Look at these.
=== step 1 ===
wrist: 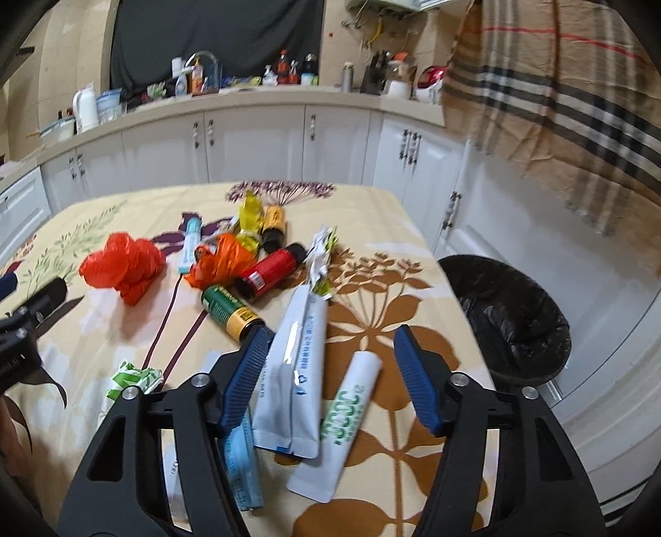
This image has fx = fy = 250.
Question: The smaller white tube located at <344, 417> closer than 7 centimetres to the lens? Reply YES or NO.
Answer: NO

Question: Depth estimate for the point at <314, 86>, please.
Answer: About 132.4 centimetres

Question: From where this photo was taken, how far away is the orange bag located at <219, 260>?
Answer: About 18.9 centimetres

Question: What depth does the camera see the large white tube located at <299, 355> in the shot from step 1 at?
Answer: About 13.8 centimetres

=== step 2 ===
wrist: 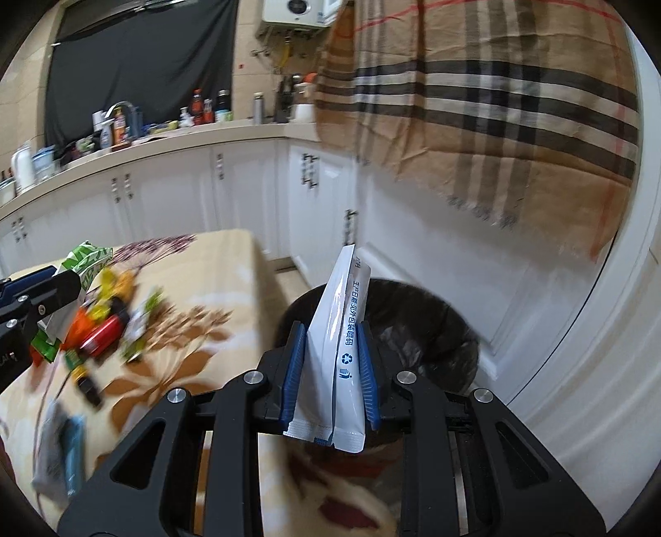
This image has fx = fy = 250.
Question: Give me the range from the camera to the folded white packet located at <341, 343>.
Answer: About 11.3 centimetres

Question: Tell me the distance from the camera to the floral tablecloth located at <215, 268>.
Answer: About 31.0 centimetres

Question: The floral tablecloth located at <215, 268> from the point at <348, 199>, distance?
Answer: About 47.3 centimetres

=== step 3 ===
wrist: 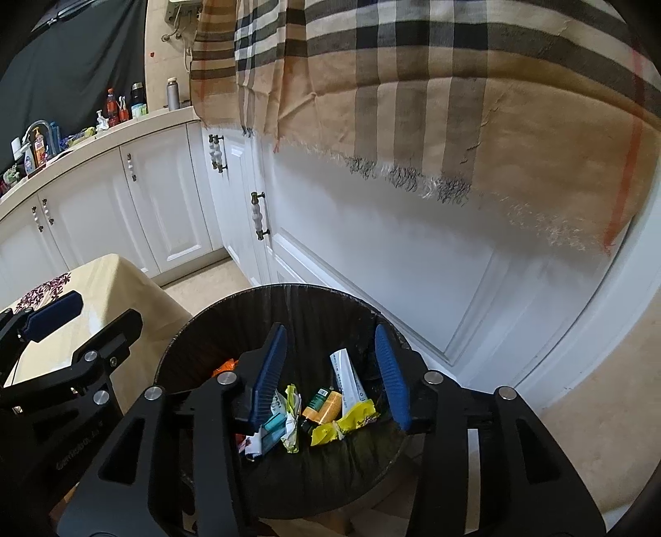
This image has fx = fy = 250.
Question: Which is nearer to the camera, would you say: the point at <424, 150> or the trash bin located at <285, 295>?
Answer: The point at <424, 150>

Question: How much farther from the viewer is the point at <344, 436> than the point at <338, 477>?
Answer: About 5.3 centimetres

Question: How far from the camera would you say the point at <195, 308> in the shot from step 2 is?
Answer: About 24.4 centimetres

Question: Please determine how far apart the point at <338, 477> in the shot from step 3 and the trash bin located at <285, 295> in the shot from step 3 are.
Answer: About 23.6 centimetres

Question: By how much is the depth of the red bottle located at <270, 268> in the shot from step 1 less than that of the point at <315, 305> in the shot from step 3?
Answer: 12.6 centimetres

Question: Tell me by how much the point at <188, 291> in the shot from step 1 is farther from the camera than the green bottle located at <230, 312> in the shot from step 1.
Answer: About 3.9 centimetres

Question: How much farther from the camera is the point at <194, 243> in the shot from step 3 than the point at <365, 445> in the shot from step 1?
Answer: 98.8 centimetres

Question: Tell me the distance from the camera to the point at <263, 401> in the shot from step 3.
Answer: About 7.4 centimetres

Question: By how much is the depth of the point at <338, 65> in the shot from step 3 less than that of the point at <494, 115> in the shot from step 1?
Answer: 22.1 centimetres

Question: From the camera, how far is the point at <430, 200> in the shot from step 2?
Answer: About 42.8 centimetres

